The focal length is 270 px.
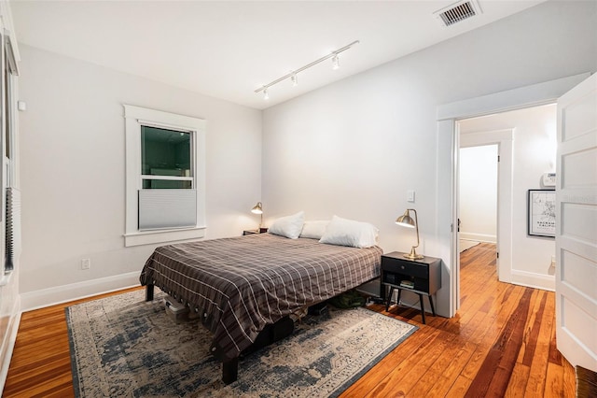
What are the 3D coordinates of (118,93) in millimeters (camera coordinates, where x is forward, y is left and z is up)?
(3523, 2343, 1362)

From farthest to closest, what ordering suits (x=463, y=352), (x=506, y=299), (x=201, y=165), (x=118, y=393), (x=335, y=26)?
1. (x=201, y=165)
2. (x=506, y=299)
3. (x=335, y=26)
4. (x=463, y=352)
5. (x=118, y=393)

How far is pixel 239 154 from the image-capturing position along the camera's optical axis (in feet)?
15.8

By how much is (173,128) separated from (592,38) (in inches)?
179

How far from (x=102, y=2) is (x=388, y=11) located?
7.99ft

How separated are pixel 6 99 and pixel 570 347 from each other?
4.75 metres

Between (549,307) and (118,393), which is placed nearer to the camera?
(118,393)

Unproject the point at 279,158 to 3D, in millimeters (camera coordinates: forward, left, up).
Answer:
(4777, 337, 714)

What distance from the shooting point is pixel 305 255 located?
2.73 metres

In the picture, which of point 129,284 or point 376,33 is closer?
point 376,33

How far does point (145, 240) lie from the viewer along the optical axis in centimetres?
375

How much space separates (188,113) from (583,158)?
444cm

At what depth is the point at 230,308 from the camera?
1.82m

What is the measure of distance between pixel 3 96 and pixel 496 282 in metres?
5.53

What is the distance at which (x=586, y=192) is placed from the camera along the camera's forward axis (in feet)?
5.87

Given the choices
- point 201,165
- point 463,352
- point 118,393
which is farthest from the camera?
point 201,165

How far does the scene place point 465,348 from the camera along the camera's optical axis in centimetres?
221

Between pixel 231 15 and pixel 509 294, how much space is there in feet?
14.5

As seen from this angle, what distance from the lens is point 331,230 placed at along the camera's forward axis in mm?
3404

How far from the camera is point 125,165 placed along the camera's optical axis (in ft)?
11.8

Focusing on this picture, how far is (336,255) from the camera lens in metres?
2.77

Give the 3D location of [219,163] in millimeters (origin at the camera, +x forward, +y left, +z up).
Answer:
(4566, 1326, 604)

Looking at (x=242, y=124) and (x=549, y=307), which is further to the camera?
(x=242, y=124)
